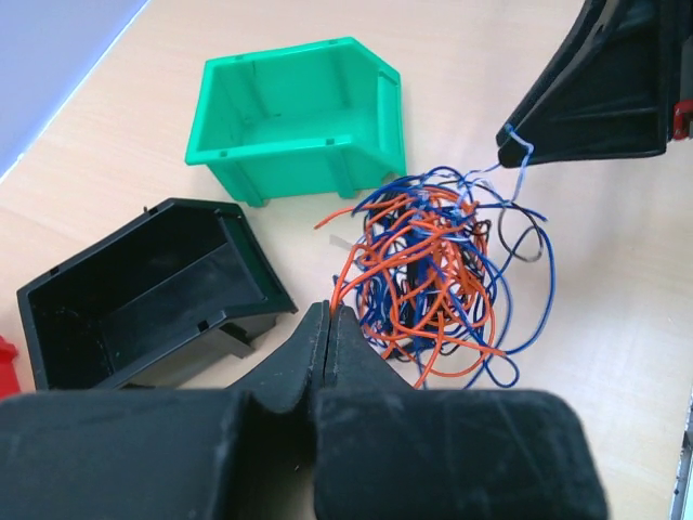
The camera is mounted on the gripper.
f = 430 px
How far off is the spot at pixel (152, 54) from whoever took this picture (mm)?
roughly 539 millimeters
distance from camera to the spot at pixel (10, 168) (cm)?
roughly 50.2 centimeters
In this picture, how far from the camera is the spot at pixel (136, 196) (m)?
roughly 0.446 meters
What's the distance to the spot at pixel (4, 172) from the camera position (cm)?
roughly 49.9 centimeters
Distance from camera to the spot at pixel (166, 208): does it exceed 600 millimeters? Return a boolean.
false
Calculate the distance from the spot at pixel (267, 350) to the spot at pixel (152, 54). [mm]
roughly 431 millimeters
